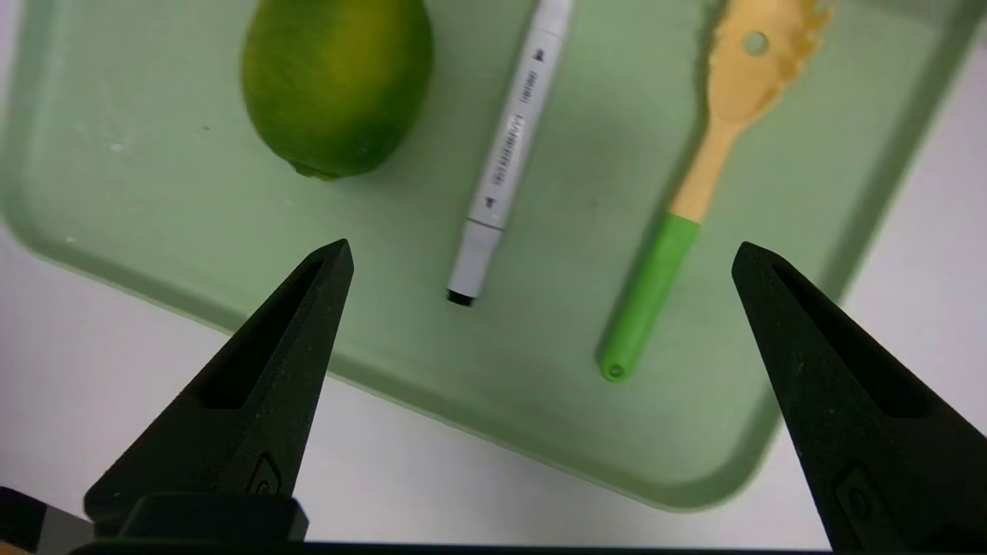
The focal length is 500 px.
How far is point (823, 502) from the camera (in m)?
0.084
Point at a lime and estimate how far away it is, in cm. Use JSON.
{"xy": [335, 82], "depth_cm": 16.5}
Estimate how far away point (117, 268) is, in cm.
24.7
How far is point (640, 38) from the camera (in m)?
0.209
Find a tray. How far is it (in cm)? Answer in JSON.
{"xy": [116, 191], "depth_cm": 24.3}
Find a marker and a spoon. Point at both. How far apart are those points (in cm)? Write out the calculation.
Marker: at (509, 147), depth ≈ 20.5 cm
Spoon: at (716, 138), depth ≈ 19.9 cm
Offset across the image ≈ 8.3 cm
Depth offset = 20.5 - 19.9 = 0.6 cm
Total distance = √(offset across the image² + depth offset²) = √(8.3² + 0.6²) = 8.3 cm
